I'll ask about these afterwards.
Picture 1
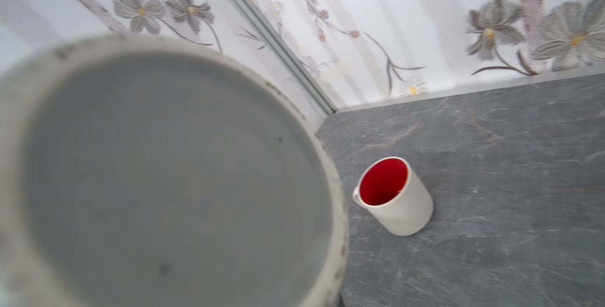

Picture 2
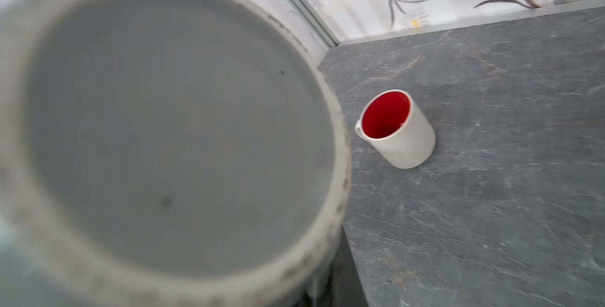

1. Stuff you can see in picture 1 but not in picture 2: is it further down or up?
Up.
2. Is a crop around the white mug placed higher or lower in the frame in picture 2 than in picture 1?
Higher.
